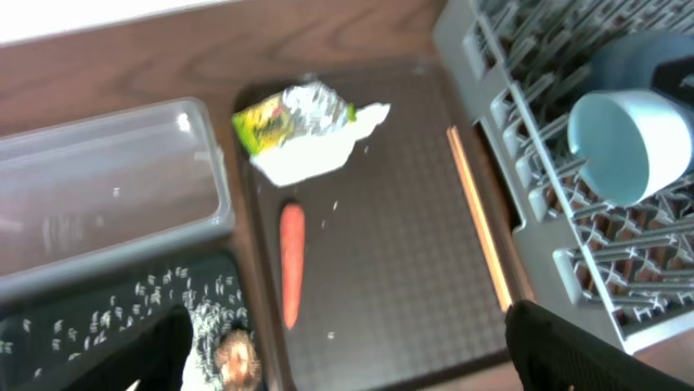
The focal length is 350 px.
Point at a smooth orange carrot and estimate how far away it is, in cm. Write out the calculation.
Location: (293, 221)
Edges: (292, 203), (292, 326)
Apparent span = 326 - 203 = 123 px
True span ~ 13.7 cm
Depth = focal length * true span / apparent span = 350 * 13.7 / 123 = 39.0 cm
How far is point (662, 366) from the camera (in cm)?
43.1
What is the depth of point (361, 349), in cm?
39.5
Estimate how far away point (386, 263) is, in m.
0.423
